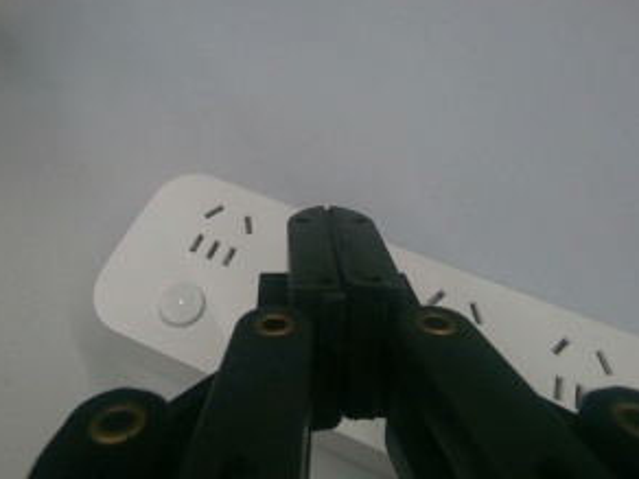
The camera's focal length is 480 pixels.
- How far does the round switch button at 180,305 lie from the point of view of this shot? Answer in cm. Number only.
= 15.7
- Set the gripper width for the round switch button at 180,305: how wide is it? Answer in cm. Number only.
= 1.5
